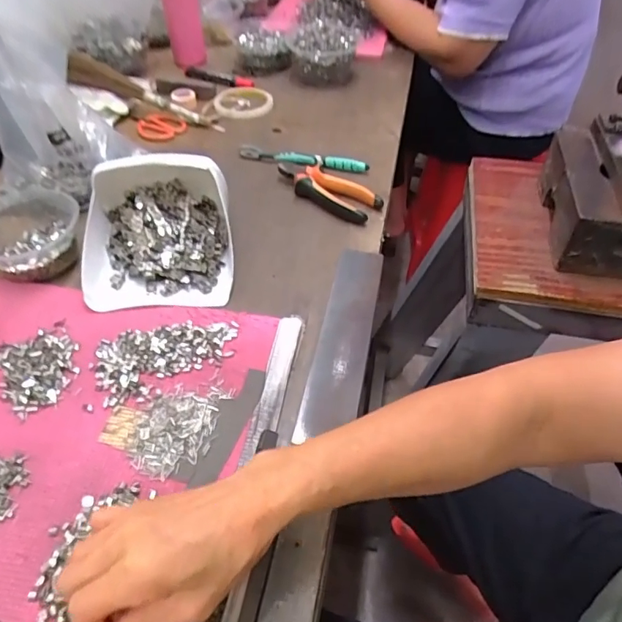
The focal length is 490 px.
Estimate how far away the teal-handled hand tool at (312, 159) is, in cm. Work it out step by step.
Opposite edges: (238, 150), (369, 168)
Actual size across the view ≈ 18.6 cm
Size in the image = sqrt((369 - 238)^2 + (168 - 150)^2) = 132 px
Distance from the camera = focal length * actual size / size in the image = 490 * 18.6 / 132 = 69.0 cm
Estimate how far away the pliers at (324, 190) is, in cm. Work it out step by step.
Opposite edges: (282, 163), (377, 210)
Actual size across the view ≈ 13.8 cm
Size in the image = sqrt((377 - 282)^2 + (210 - 163)^2) = 106 px
Distance from the camera = focal length * actual size / size in the image = 490 * 13.8 / 106 = 63.8 cm
